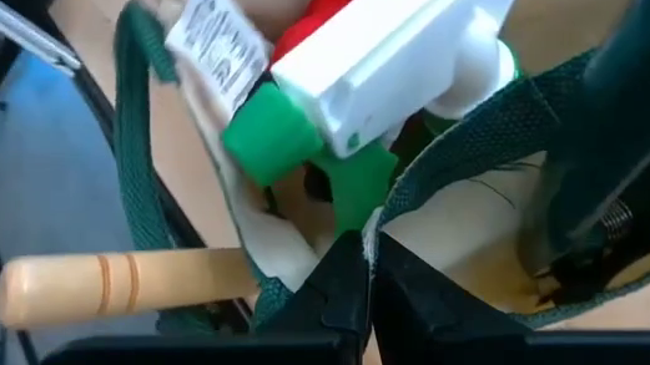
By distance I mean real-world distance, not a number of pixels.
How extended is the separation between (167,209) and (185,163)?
0.131 feet

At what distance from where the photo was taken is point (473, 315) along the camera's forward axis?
0.062m

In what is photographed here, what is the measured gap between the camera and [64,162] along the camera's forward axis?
1814 millimetres

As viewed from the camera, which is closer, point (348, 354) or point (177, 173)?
point (348, 354)

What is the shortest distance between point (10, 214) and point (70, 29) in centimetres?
201.5

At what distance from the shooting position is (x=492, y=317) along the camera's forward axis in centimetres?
6.1

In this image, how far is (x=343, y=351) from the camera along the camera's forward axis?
35 mm

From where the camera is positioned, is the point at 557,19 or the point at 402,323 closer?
the point at 402,323

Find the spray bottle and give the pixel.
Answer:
(362,70)

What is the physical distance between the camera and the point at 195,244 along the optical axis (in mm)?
309

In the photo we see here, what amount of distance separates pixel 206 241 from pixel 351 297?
25.5 centimetres

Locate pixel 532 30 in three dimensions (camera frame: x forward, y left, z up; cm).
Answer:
(22.3, -11.7, 8.6)

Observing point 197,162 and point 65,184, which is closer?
point 197,162

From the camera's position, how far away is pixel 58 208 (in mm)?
1795

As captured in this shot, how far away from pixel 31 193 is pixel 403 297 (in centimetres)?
230.4

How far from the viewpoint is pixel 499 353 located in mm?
40

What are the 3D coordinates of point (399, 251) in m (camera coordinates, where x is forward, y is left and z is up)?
(0.090, -0.017, -0.015)

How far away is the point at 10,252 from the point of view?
193.1 cm
